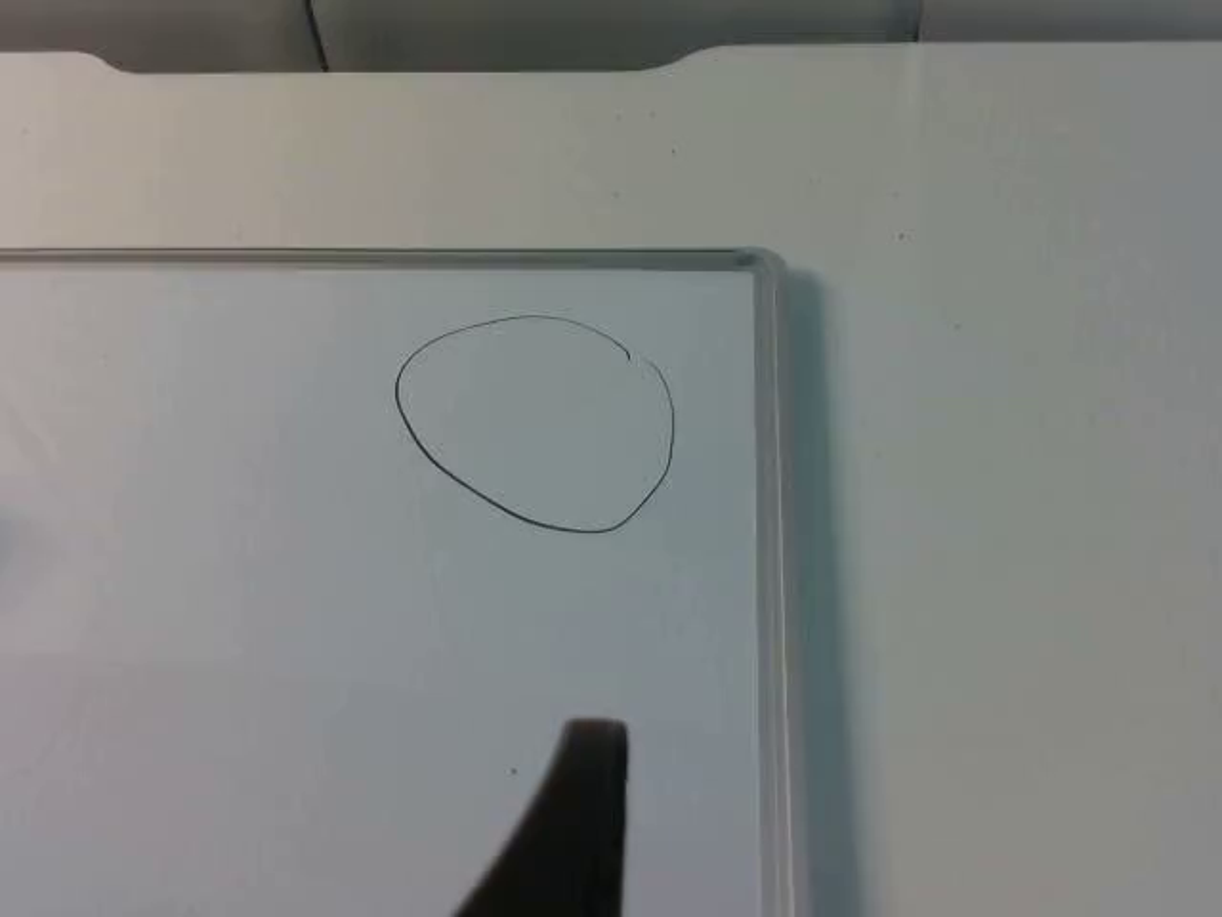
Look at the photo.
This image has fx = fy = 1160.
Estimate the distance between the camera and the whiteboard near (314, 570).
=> 18.6 inches.
